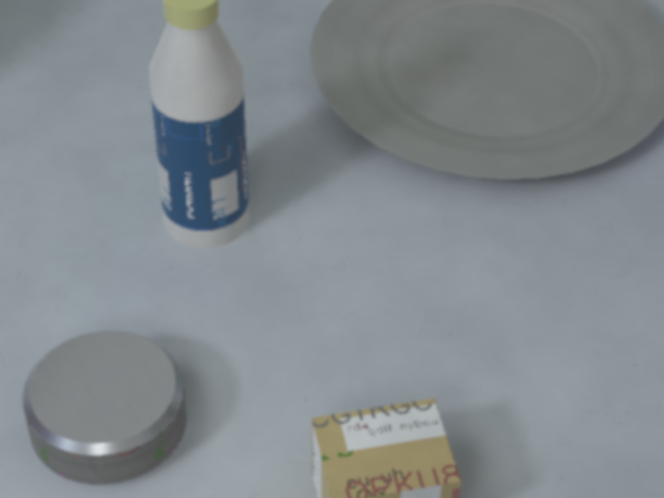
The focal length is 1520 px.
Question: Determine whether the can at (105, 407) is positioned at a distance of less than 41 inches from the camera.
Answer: Yes.

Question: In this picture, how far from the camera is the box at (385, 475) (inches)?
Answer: Roughly 29.8 inches.

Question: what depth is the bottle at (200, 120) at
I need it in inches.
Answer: Roughly 33.8 inches.

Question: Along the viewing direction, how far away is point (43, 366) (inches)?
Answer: Roughly 32.3 inches.

